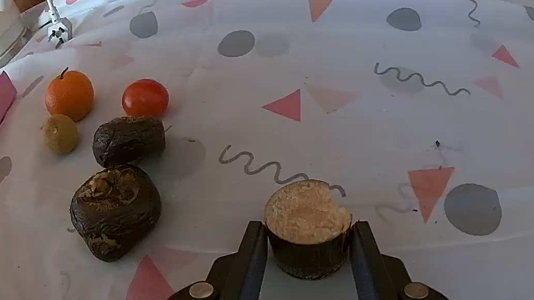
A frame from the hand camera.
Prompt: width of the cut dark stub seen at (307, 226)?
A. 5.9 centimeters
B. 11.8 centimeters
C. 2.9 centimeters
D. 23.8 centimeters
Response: C

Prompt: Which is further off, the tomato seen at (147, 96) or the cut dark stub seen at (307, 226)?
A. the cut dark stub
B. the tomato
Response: B

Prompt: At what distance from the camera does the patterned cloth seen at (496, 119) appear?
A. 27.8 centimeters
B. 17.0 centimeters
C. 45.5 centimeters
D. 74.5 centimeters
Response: B

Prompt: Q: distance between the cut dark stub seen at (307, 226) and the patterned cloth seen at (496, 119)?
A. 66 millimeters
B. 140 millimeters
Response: B

